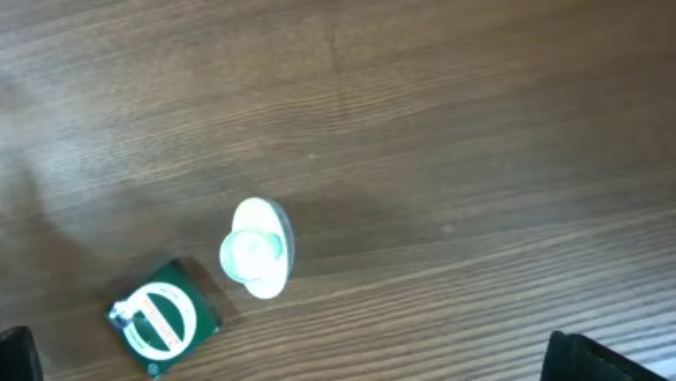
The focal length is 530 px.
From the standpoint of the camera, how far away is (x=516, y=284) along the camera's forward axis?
416 mm

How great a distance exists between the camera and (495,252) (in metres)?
0.416

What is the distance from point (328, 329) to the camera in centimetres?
41.3

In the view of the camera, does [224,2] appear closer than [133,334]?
No

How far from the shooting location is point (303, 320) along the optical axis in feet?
1.356

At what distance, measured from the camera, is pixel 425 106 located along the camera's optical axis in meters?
0.418

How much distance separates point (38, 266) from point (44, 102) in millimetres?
134

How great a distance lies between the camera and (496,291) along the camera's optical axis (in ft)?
1.363

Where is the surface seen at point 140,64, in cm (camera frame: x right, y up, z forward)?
(-16.2, 10.4, 41.7)

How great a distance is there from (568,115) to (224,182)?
0.902ft

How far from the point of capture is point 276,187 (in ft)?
1.363

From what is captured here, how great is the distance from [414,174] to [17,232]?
1.062 feet

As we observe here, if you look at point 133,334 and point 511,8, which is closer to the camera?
point 133,334

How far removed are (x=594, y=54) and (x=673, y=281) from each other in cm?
18.4

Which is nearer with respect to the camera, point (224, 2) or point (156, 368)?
point (156, 368)

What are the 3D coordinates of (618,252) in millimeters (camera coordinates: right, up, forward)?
(213, -46, 417)

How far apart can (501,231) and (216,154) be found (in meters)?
0.231

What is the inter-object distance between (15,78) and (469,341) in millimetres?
423

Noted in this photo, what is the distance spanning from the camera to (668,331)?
1.364 ft

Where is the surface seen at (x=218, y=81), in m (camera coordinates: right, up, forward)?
(-0.097, 0.088, 0.417)

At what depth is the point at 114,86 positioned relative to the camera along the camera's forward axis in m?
0.416
